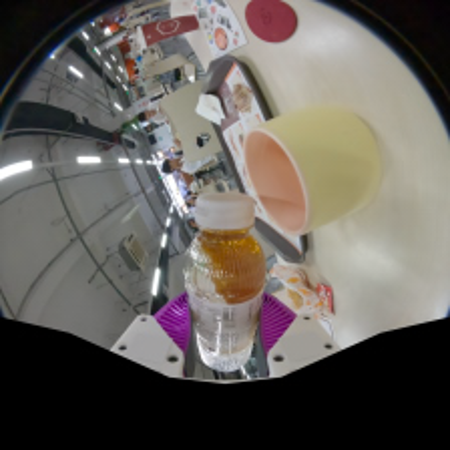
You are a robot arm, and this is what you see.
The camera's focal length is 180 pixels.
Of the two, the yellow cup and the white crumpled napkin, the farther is the white crumpled napkin.
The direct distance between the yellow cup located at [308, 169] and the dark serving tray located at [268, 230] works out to 385 mm.
